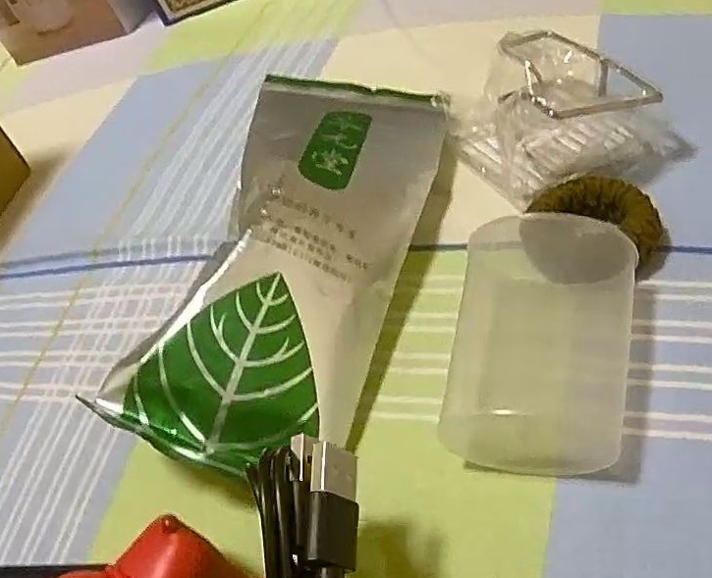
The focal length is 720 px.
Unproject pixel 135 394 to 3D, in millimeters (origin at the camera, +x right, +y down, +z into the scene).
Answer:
(-70, 32, 222)

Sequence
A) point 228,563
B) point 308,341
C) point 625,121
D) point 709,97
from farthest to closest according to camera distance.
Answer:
point 709,97 → point 625,121 → point 308,341 → point 228,563

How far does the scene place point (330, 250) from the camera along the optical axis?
240 millimetres

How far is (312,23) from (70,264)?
21.3cm

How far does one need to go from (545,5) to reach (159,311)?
26.4 cm

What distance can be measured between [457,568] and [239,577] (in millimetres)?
61

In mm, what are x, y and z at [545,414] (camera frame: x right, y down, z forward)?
(55, 35, 206)

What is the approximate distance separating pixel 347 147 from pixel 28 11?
406mm

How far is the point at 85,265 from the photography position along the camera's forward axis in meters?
0.342

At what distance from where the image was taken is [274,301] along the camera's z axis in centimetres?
22.8

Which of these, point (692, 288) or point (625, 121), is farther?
point (625, 121)

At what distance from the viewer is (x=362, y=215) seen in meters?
0.252

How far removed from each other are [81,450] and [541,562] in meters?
0.175

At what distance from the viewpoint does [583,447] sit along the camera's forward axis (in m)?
0.198

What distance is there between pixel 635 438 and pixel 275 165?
0.156 meters

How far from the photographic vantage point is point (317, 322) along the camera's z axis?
0.754 feet

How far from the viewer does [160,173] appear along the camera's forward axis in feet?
1.231

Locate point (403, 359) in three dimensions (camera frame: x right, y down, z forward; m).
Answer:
(0.016, 0.023, 0.243)

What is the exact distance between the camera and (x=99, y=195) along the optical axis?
0.382 metres

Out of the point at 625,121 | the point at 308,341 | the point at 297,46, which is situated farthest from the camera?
the point at 297,46

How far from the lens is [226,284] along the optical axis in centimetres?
23.1

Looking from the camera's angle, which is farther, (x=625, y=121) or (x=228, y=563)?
(x=625, y=121)

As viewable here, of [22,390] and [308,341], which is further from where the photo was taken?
[22,390]
